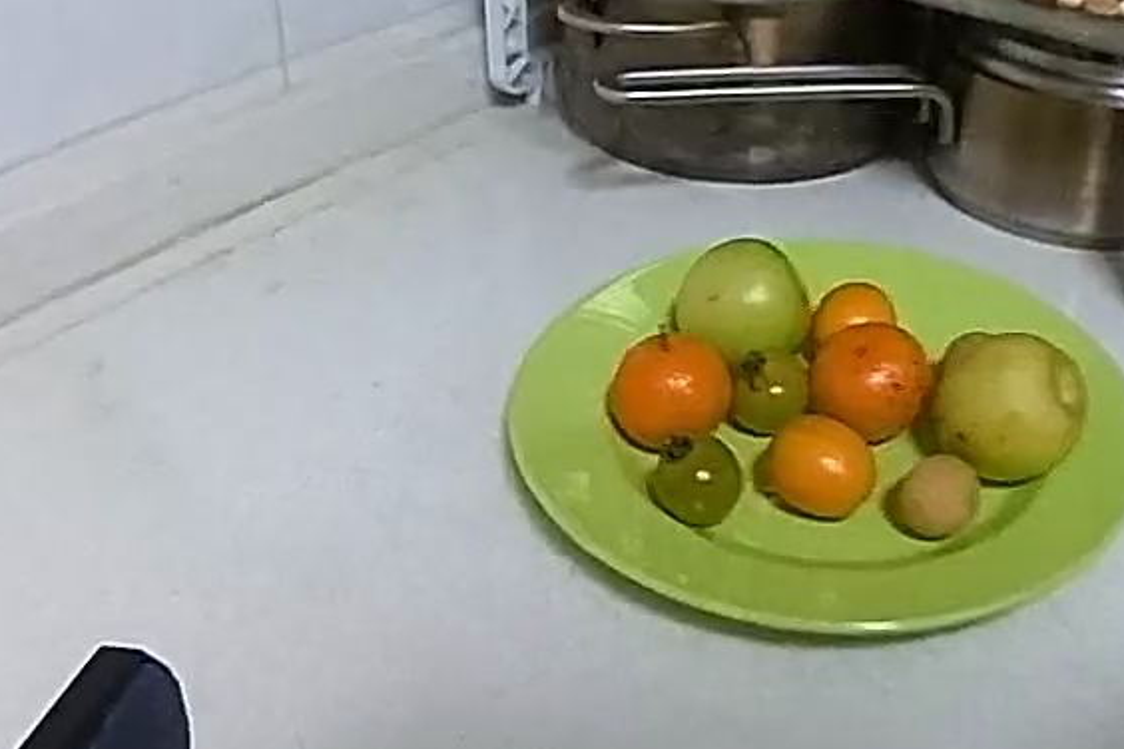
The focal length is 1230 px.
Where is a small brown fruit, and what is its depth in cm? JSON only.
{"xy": [931, 499], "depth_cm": 37.6}
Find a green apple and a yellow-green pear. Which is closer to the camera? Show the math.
Green apple: at (742, 295), depth ≈ 43.9 cm
Yellow-green pear: at (1005, 399), depth ≈ 38.8 cm
Compare the depths: 38.8 < 43.9
Closer to the camera: yellow-green pear
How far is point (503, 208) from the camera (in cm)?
59.4
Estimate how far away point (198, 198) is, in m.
0.565
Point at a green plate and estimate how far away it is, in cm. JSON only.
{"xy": [1061, 538], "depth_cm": 36.7}
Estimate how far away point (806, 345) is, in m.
0.454
